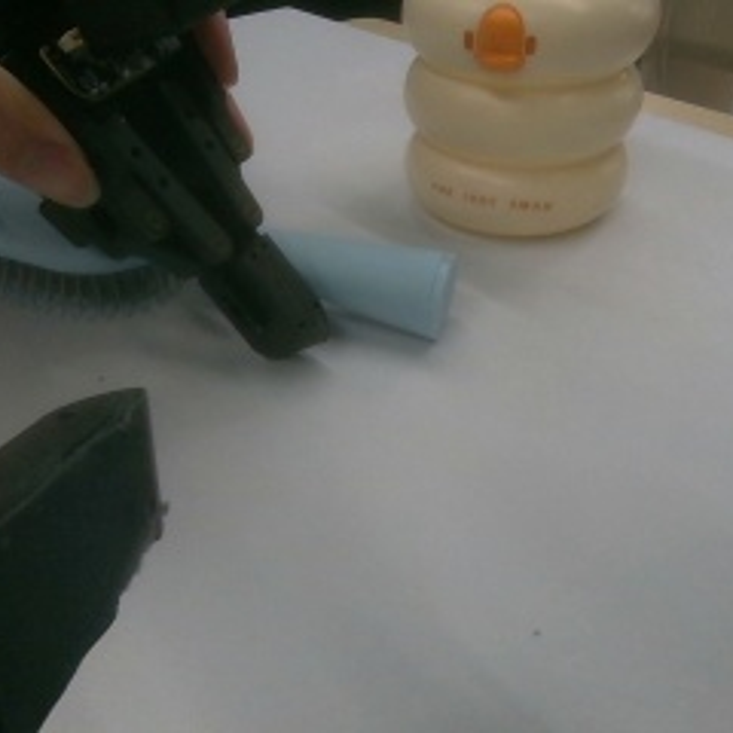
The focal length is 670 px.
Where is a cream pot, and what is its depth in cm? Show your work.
Location: (523, 114)
Opposite edges: (410, 119), (636, 119)
Size in the image = 636 - 410 = 226 px
Real size: about 9.4 cm
Distance from the camera = focal length * real size / size in the image = 670 * 9.4 / 226 = 27.9 cm
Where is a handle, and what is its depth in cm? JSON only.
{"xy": [386, 282], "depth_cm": 23.3}
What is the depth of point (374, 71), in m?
0.470
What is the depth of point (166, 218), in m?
0.187
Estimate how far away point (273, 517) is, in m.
0.184
